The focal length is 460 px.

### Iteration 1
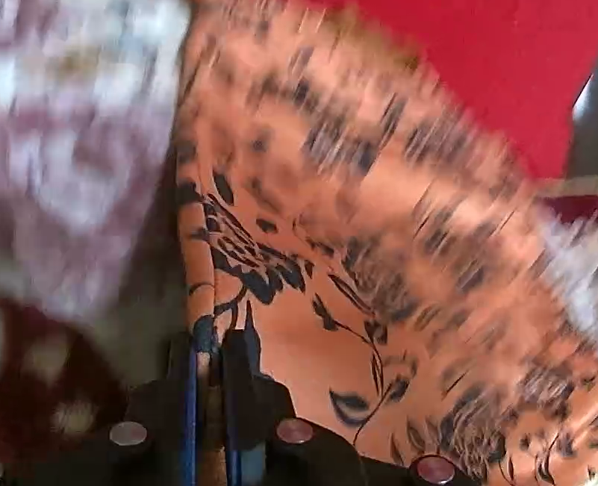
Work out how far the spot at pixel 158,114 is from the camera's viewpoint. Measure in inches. 12 in
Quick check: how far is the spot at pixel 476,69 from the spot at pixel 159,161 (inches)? 22 in
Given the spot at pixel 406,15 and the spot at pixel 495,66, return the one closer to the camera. The spot at pixel 406,15
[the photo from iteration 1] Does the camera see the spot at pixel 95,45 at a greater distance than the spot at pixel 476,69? No
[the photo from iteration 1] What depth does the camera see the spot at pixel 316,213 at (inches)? 11 in

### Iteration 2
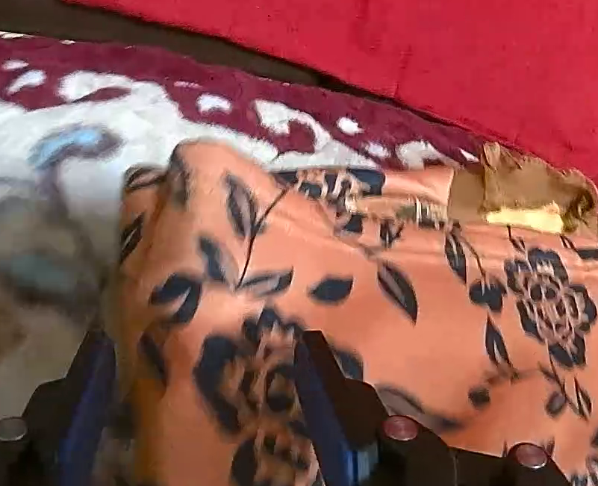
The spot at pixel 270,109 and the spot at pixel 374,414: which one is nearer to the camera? The spot at pixel 374,414
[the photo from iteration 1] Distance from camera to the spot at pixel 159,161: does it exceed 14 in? No
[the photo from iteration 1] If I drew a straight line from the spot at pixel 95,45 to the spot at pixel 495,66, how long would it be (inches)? 24 in
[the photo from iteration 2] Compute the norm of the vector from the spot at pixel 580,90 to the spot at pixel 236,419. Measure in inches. 18 in
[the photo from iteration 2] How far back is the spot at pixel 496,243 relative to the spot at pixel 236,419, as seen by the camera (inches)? 4 in
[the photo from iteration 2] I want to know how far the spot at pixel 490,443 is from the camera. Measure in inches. 6 in
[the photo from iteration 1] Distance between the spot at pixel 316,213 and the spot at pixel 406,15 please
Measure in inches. 17 in
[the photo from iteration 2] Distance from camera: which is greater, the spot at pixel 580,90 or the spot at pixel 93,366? The spot at pixel 580,90
